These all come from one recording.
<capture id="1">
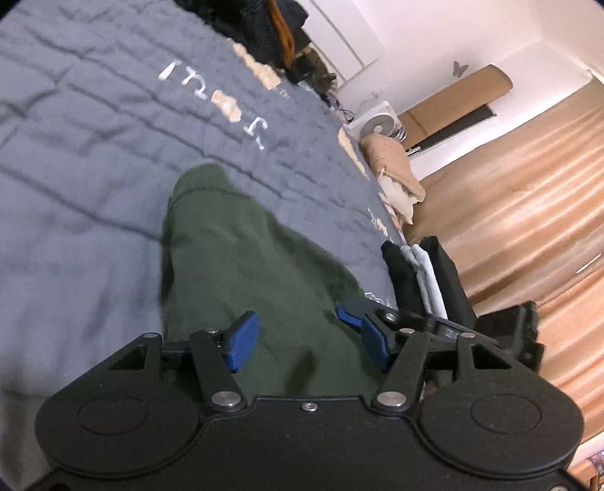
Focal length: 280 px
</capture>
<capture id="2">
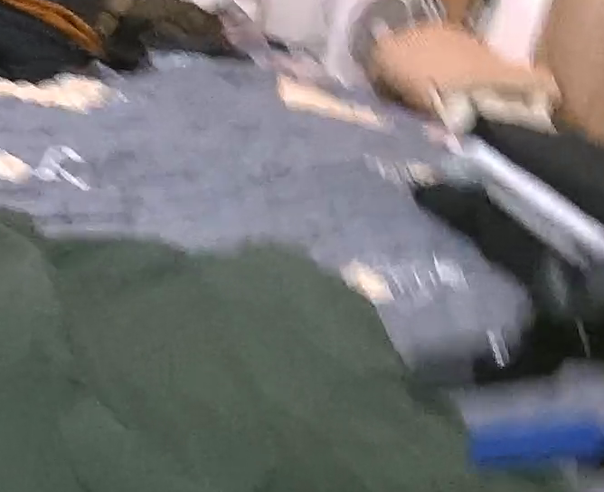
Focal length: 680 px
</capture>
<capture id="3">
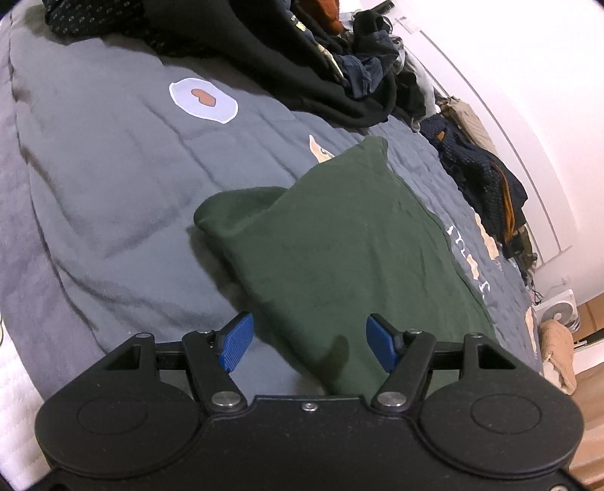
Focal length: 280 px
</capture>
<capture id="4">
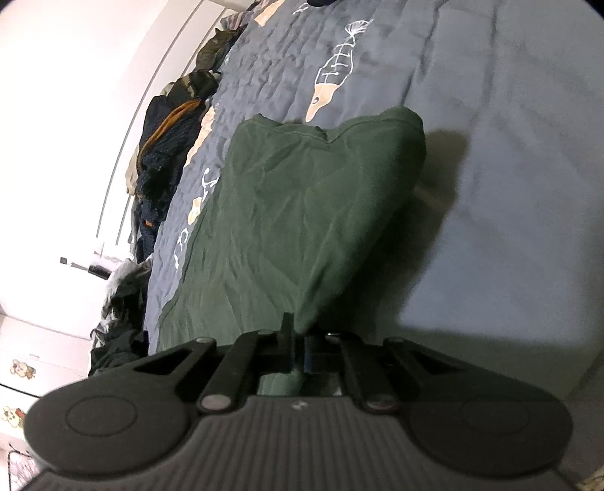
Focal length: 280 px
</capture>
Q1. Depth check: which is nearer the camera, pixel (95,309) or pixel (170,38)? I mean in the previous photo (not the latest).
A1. pixel (95,309)

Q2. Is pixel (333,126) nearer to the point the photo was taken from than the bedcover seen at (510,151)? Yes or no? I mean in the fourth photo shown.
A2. no

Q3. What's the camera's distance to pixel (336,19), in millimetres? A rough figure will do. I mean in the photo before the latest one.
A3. 352

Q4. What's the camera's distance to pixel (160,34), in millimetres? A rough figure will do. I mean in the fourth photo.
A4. 1117

